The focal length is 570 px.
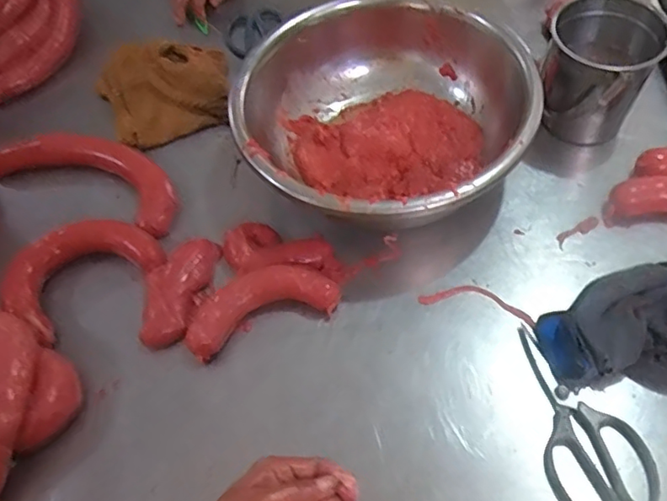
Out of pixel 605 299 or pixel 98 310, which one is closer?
pixel 605 299

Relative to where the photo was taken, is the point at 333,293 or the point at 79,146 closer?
the point at 333,293

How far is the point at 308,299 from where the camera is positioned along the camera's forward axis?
62.5 cm

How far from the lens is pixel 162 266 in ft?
2.190

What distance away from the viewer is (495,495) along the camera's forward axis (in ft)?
1.696

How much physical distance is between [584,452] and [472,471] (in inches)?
4.28

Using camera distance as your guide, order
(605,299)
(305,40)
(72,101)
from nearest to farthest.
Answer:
(605,299) < (305,40) < (72,101)

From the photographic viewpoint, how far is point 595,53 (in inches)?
27.37

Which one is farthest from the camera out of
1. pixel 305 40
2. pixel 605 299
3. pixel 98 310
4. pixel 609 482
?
pixel 305 40

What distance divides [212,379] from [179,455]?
0.081 meters

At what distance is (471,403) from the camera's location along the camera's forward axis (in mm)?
562

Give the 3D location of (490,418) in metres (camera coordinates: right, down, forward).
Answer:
(0.158, 0.169, 0.554)

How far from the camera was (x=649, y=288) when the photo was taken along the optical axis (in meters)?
0.556

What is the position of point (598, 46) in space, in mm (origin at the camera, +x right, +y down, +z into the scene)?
(324, -248, 690)

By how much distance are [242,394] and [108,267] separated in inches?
8.39

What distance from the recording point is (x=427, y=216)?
1.901 feet

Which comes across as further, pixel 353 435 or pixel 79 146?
pixel 79 146

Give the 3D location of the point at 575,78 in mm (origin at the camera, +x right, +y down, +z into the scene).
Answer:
(297, -209, 691)

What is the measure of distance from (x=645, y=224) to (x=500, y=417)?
29.2 centimetres

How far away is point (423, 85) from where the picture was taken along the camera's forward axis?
2.670ft

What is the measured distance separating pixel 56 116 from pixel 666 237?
84.5cm

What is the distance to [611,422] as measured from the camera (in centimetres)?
53.2

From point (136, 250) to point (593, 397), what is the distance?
0.514 meters
